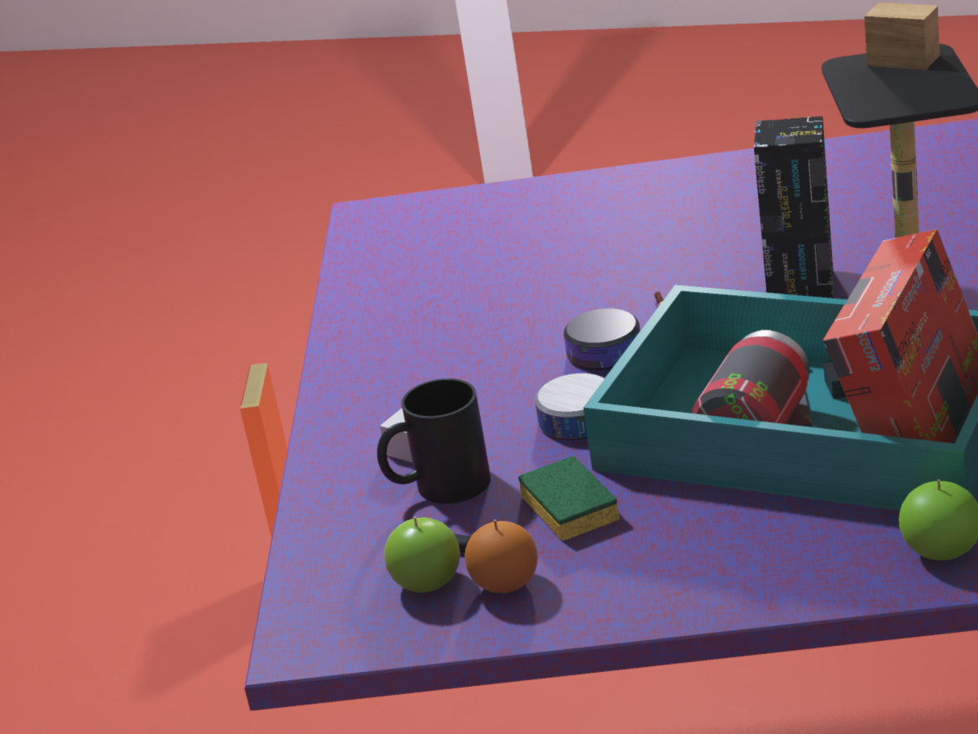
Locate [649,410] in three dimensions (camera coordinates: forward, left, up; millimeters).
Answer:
(1944, -158, -43)

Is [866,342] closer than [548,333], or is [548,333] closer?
[866,342]

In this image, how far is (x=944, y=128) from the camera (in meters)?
2.59

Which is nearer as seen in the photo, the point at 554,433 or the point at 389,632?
the point at 389,632

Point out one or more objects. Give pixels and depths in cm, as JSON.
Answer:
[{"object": "mug", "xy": [441, 442], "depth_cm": 195.3}, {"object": "sponge", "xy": [569, 497], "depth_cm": 192.0}]

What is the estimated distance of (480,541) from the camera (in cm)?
181.9

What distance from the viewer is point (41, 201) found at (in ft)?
16.80

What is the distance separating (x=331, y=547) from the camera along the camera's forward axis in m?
1.95

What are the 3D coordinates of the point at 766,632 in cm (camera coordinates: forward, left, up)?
(174.4, -24.5, -23.4)

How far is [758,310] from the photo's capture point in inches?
83.49

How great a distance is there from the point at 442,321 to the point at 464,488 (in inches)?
15.38

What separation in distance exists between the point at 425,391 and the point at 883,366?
46.7 centimetres

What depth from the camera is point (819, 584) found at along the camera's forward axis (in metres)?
1.78

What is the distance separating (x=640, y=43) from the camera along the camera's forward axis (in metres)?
5.47

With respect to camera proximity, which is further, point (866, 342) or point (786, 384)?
point (786, 384)

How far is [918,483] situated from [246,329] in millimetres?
2655

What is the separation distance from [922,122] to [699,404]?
298.7cm

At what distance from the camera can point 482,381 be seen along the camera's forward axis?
2.19 meters
